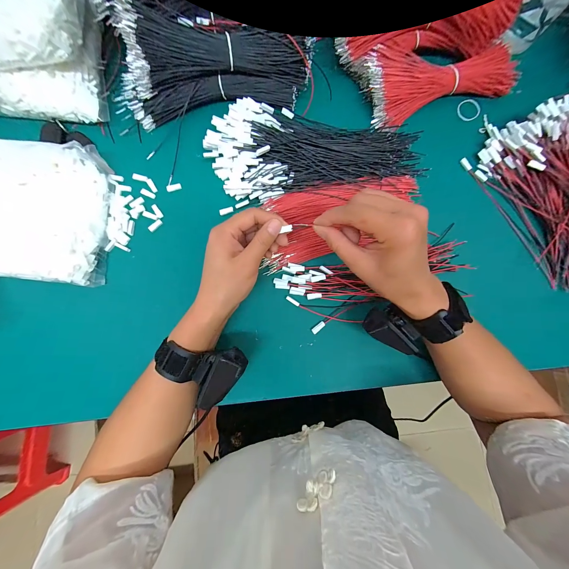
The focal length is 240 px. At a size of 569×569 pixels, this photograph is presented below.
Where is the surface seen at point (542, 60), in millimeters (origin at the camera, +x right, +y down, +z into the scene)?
(455, -395, 426)

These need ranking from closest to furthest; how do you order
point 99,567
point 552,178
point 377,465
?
1. point 99,567
2. point 377,465
3. point 552,178

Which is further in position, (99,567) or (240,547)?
(240,547)

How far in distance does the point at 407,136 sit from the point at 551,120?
0.569ft

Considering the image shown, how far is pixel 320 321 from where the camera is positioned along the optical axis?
323 mm

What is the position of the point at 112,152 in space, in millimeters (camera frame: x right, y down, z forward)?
(-247, -190, 347)

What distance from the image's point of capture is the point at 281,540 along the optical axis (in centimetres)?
18.6

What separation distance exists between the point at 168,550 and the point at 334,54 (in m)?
0.574

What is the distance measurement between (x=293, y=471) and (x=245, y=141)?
386mm

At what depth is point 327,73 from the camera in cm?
35.1

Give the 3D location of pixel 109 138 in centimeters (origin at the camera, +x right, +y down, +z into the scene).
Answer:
(-25.1, -21.0, 34.7)

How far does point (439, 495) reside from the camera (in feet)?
0.632

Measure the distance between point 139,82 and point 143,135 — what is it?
61 millimetres

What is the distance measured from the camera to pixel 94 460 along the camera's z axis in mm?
237

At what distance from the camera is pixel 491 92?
358 mm

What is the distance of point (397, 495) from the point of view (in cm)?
20.6

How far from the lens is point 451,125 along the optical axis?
0.394m

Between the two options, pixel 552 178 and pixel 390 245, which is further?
pixel 552 178

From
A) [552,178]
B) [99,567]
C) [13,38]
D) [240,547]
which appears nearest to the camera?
[99,567]

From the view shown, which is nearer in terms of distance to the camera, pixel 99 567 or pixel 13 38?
pixel 99 567

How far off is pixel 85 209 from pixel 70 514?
0.321 meters

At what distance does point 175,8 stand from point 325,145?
0.795ft

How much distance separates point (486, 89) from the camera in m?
0.359
